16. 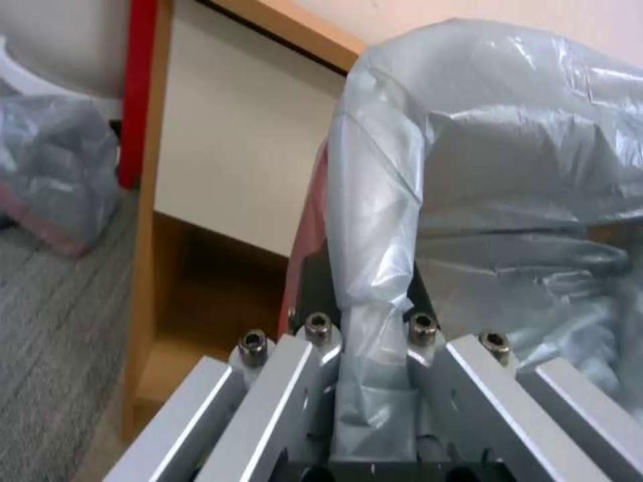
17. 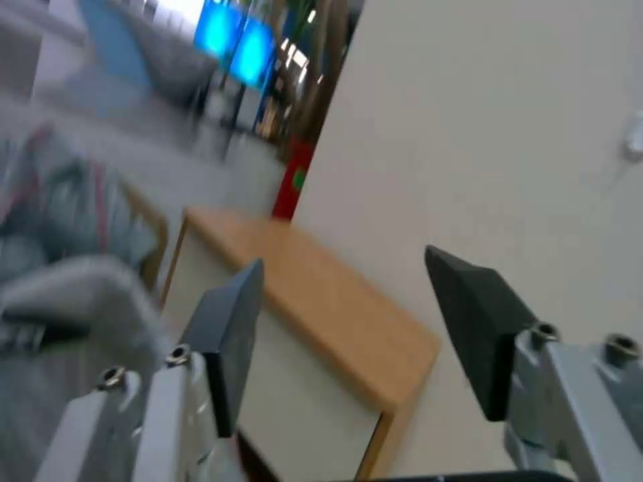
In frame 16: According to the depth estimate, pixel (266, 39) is 10 inches from the camera.
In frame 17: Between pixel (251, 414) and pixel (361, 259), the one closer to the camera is pixel (251, 414).
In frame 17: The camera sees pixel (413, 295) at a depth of 28 inches.
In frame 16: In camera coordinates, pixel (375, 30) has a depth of 22 inches.
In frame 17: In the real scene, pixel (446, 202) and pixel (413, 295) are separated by 6 inches, point to point.
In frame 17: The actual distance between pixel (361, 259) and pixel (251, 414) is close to 15 inches.
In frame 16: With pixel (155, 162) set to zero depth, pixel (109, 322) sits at 10 inches.
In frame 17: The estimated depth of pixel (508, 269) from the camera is 24 inches.
